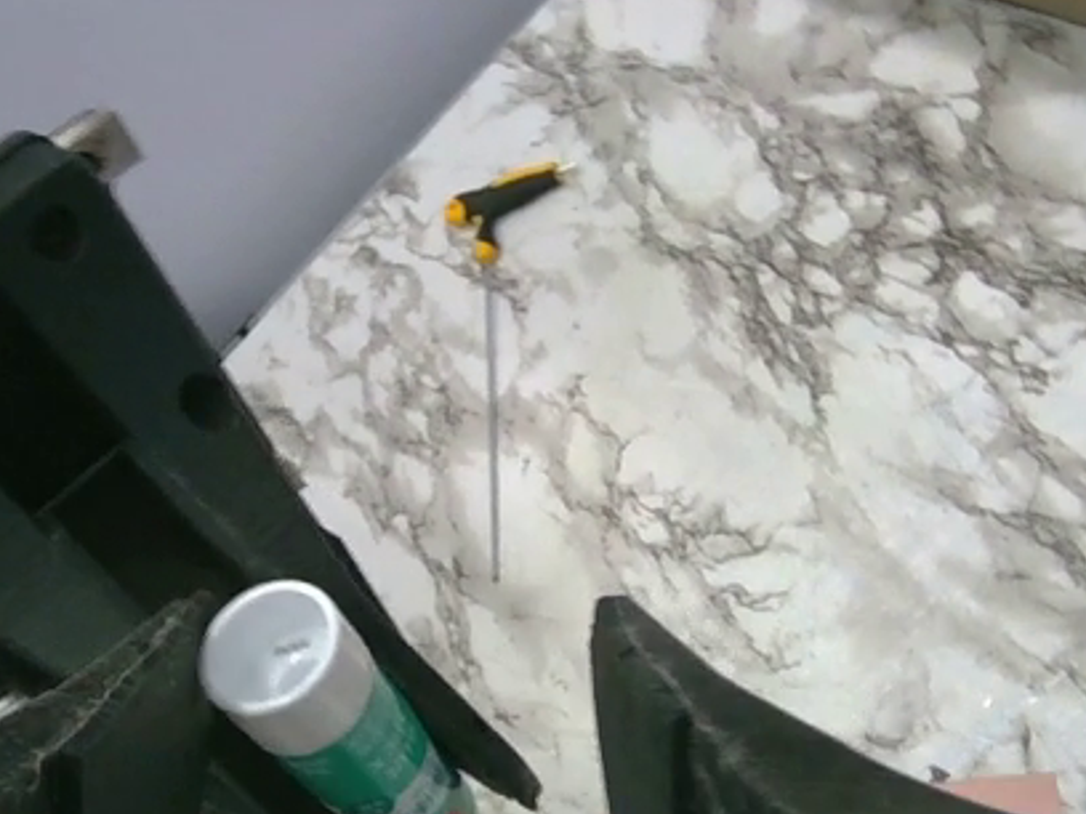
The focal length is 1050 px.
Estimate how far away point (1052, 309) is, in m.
0.44
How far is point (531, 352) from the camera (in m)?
0.59
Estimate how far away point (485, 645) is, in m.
0.54
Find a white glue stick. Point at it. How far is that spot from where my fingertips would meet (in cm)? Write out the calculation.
Where the fingertips would meet: at (406, 620), depth ≈ 14.9 cm
White glue stick: at (288, 669), depth ≈ 12.9 cm
Forward = object depth - fingertip depth = 12.9 - 14.9 = -2.0 cm
Right of the fingertips ≈ -1.4 cm
Down from the fingertips ≈ 0.3 cm
Total distance = sqrt(forward^2 + right^2 + down^2) = sqrt((-2.0)^2 + (-1.4)^2 + 0.3^2) = 2.5 cm
